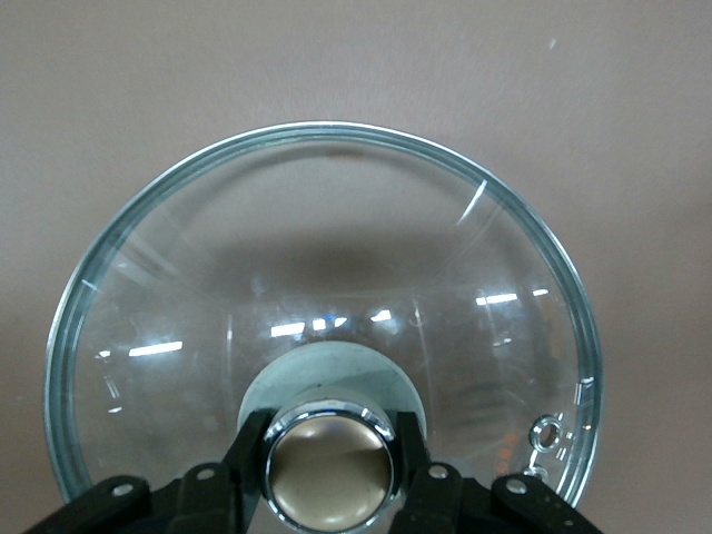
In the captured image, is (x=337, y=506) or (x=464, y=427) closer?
(x=337, y=506)

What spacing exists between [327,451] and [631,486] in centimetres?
21.9

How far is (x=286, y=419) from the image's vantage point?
13.6cm

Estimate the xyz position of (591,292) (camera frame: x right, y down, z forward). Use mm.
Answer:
(125, 11, 232)

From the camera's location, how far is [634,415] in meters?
0.244

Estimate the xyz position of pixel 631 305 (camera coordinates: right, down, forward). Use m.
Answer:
(0.148, 0.018, 0.233)

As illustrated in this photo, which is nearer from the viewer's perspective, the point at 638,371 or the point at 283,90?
the point at 283,90

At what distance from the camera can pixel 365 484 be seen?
13.4 cm

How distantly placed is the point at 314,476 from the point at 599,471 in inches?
7.91

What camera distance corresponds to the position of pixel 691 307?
23.4 cm

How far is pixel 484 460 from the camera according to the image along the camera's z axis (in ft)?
0.768

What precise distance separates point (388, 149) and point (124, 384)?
18.4 cm

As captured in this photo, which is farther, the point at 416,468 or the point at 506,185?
the point at 506,185

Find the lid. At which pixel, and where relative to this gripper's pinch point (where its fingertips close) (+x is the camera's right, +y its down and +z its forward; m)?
(323, 267), offset (-0.009, -0.064, 0.061)

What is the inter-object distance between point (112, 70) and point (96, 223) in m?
0.076

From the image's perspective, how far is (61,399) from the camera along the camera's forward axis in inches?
7.22

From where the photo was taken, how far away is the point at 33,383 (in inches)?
9.26

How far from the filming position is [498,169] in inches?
8.65
